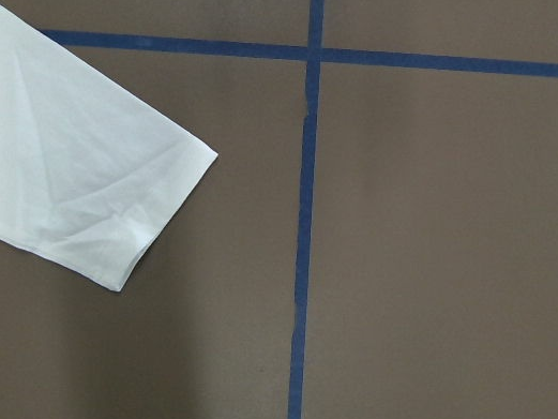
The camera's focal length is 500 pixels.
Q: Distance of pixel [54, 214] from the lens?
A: 35.4cm
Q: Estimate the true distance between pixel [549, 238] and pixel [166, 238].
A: 28.6cm
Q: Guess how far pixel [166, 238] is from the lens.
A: 35.9cm
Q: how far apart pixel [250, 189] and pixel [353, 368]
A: 15.4cm
